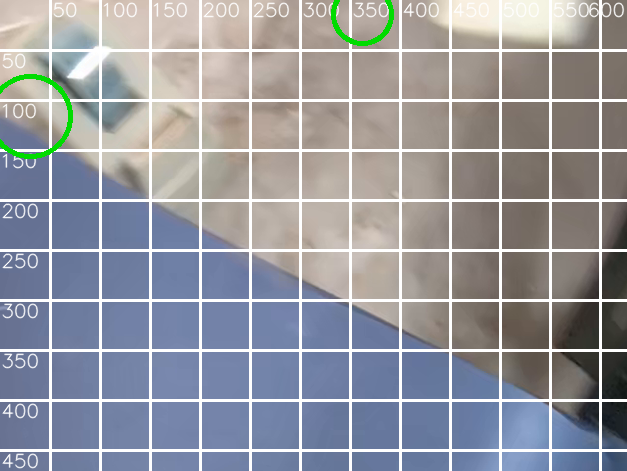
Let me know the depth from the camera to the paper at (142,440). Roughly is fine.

~7 inches

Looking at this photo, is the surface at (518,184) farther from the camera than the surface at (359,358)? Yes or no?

yes

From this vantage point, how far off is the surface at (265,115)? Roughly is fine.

~13 inches

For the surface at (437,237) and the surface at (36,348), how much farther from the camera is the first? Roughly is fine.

~4 inches

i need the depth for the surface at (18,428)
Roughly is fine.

~7 inches

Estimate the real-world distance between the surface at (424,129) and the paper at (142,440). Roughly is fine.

~7 inches

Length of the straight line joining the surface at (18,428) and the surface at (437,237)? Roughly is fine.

~7 inches

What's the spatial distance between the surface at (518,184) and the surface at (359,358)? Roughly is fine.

~5 inches

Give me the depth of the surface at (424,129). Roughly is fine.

~12 inches

